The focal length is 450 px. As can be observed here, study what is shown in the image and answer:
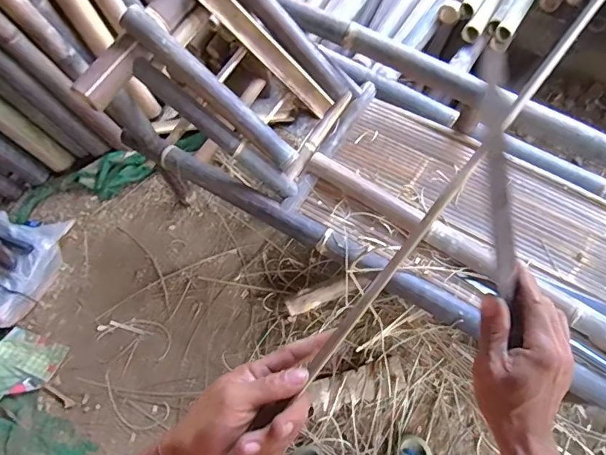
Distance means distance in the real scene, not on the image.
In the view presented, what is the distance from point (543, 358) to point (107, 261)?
1.510 meters

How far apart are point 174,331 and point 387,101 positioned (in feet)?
3.188

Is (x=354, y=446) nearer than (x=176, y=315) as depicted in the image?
Yes

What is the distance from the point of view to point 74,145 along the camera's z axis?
1.702 m

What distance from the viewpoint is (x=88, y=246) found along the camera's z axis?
159.3cm

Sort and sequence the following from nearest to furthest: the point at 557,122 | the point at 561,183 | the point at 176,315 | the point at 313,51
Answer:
the point at 557,122 < the point at 561,183 < the point at 313,51 < the point at 176,315

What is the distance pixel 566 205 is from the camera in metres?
1.160

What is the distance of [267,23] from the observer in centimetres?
128.9

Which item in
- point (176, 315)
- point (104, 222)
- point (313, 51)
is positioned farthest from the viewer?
point (104, 222)

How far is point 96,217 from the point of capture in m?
1.640

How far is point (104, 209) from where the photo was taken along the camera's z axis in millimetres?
1650

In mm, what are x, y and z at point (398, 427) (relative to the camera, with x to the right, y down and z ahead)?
(282, 588, 1247)

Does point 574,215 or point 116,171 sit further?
point 116,171

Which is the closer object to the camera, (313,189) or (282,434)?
(282,434)

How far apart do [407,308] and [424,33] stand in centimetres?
89.4

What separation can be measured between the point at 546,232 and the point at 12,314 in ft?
5.156

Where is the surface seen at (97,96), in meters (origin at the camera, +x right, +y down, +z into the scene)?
(-0.468, -0.297, 1.127)

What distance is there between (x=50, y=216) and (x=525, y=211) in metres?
1.546

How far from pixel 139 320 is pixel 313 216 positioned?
0.686 metres

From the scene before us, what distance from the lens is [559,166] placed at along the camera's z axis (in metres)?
1.193

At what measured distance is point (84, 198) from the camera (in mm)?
1682

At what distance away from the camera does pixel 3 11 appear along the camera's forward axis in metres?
1.358

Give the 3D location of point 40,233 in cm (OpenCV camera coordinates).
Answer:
(-85.2, 2.8, 158.3)
